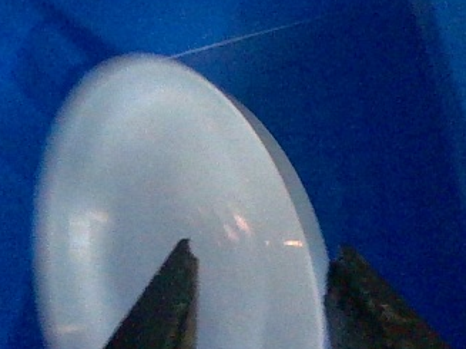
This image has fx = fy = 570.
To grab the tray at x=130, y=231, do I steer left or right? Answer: Left.
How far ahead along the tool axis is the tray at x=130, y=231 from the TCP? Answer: 14.3cm.
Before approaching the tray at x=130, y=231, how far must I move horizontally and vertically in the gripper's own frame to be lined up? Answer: 5.1cm left, then 11.5cm down.
